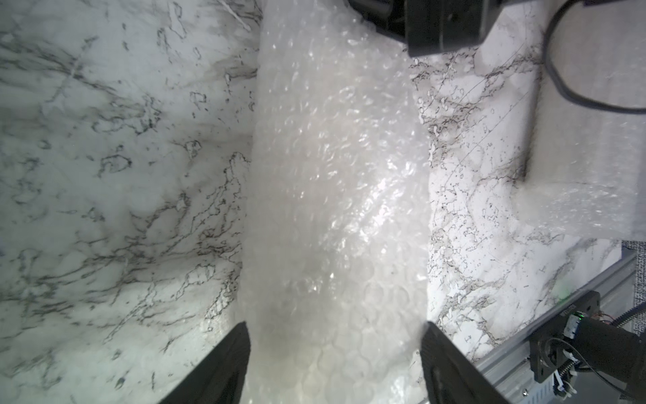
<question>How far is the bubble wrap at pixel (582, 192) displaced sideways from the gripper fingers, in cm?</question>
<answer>right 26.0 centimetres</answer>
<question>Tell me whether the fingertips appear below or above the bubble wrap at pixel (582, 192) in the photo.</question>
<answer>below</answer>
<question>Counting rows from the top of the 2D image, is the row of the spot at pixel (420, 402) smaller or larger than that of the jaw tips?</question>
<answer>larger</answer>
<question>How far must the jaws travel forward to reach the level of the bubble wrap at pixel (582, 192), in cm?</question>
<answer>14.8 centimetres</answer>
